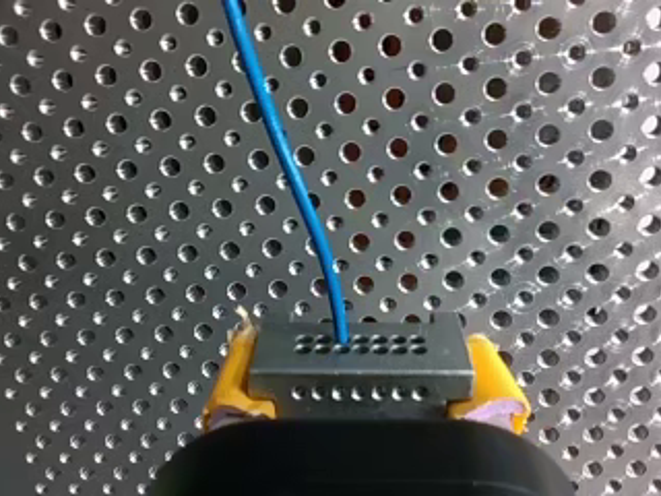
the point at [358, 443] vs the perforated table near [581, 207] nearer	the point at [358, 443]
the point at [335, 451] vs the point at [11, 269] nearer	the point at [335, 451]
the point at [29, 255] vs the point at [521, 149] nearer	the point at [521, 149]
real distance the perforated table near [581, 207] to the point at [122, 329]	22.0 centimeters
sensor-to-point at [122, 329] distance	30.9 centimeters
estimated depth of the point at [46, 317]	31.1 centimeters
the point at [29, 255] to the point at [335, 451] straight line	26.7 centimeters
